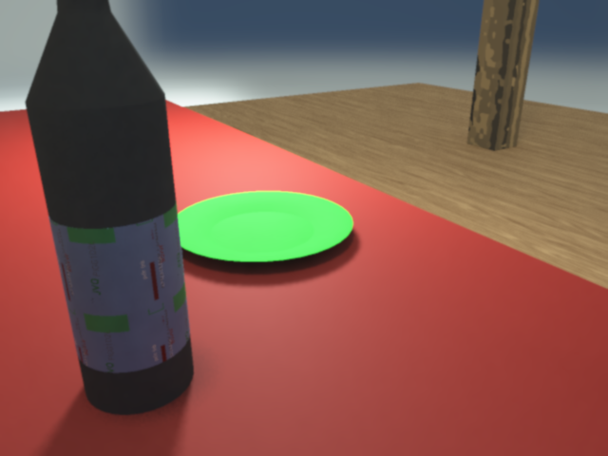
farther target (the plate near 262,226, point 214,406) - the plate near 262,226
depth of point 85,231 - 343mm
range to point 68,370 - 453mm
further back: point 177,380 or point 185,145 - point 185,145
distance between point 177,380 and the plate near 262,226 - 345mm
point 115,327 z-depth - 372mm
